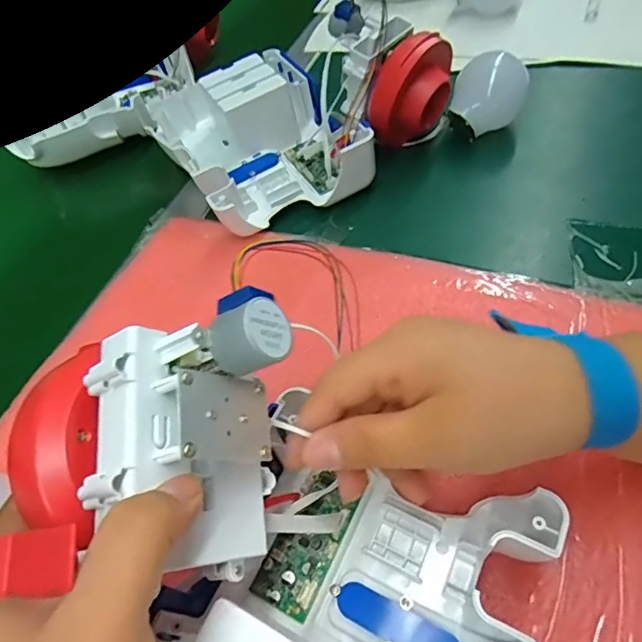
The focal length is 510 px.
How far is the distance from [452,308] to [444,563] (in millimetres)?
158

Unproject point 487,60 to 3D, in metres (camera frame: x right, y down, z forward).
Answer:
(0.138, -0.216, 0.421)

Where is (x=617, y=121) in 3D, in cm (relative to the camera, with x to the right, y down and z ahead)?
(27.3, -18.3, 46.7)

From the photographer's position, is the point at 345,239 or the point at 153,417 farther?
the point at 345,239

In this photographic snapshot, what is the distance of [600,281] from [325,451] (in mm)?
239

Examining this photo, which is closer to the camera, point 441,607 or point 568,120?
point 441,607

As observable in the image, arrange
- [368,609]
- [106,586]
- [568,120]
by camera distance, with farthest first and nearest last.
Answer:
[568,120]
[368,609]
[106,586]

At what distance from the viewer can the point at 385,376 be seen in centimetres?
19.2

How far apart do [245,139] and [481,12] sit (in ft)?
1.07

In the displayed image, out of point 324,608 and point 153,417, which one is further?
point 324,608

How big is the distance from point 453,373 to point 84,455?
0.13m

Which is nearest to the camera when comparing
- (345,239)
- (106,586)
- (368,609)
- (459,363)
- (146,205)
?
(106,586)

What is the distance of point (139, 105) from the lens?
49.4cm

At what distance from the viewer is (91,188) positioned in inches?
20.73

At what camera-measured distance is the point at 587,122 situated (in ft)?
1.53

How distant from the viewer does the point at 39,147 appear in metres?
0.48

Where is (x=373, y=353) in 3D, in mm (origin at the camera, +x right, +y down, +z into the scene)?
(20, 13, 196)

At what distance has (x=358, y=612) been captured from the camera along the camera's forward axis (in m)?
0.22

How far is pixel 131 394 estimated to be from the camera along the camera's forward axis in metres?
0.17

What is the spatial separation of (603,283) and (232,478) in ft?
0.90

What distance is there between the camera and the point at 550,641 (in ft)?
0.71

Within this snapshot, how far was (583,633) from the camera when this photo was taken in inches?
8.56

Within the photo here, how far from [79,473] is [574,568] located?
0.707 ft
